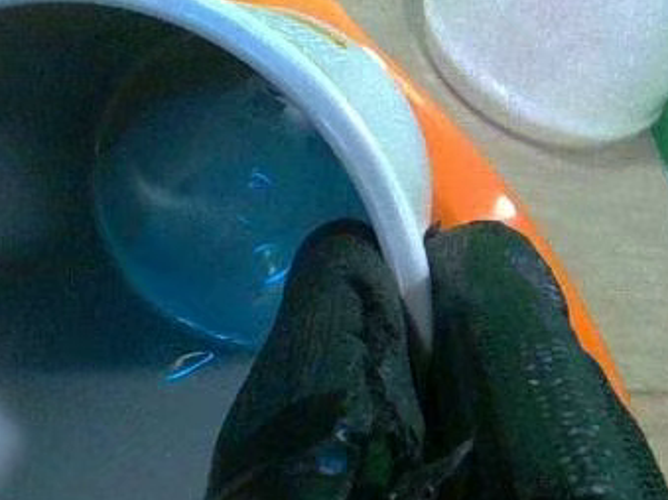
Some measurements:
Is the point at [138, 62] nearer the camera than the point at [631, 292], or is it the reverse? point at [138, 62]
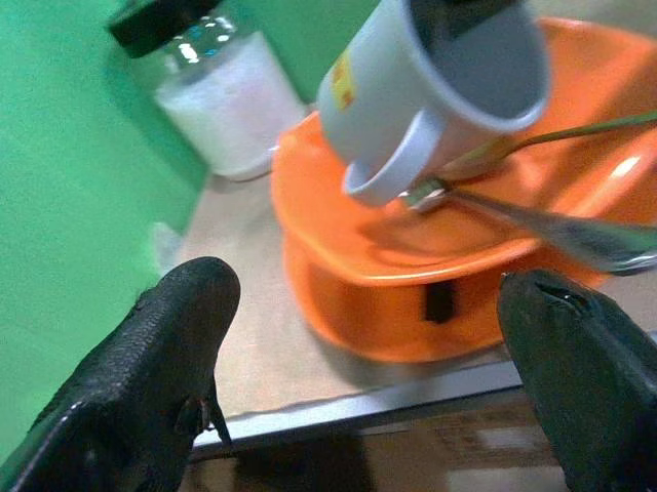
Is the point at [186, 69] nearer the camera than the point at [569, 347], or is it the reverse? point at [569, 347]
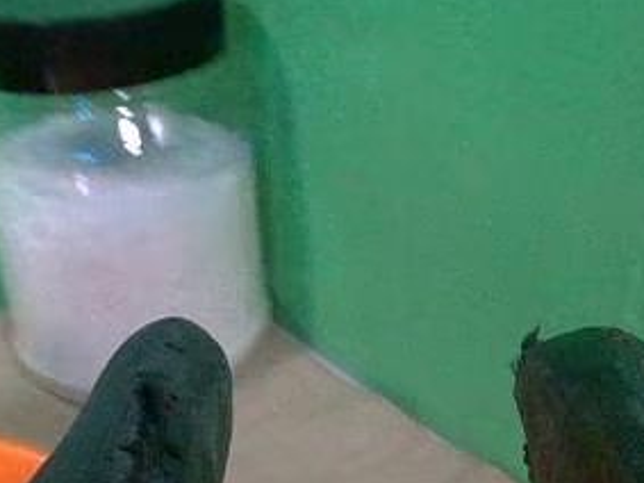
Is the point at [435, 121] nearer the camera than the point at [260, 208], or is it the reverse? point at [435, 121]
